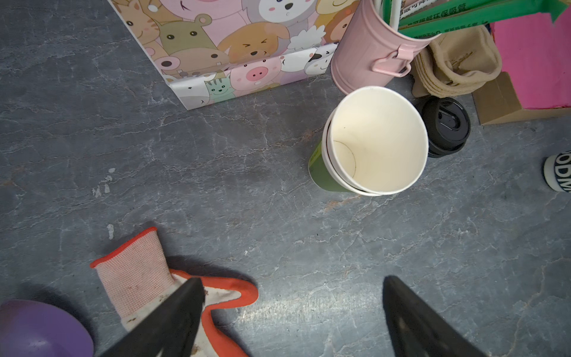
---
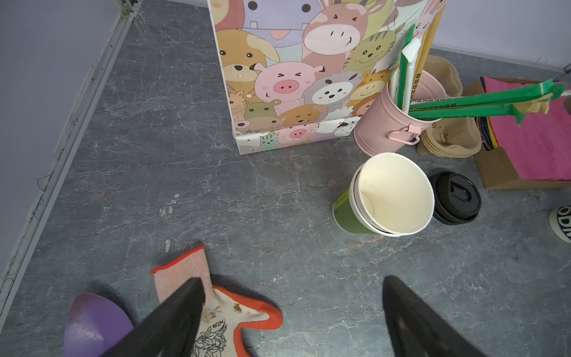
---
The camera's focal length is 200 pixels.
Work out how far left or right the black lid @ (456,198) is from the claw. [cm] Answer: 27.9cm right
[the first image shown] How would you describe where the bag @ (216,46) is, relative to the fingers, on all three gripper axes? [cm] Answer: 6.5cm left, then 10.4cm up, then 14.9cm forward
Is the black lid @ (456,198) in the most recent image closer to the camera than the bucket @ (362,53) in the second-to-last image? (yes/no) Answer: no
